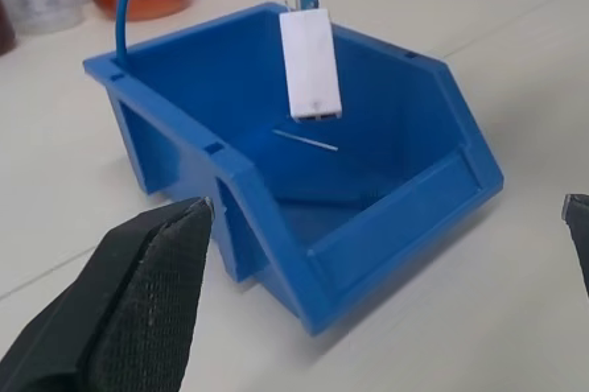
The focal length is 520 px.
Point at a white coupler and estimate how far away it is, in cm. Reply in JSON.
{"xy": [308, 66], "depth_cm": 17.4}
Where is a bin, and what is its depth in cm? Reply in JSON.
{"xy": [388, 199], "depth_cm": 21.1}
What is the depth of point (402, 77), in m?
0.260
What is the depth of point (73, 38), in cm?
49.7
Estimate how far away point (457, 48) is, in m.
0.440
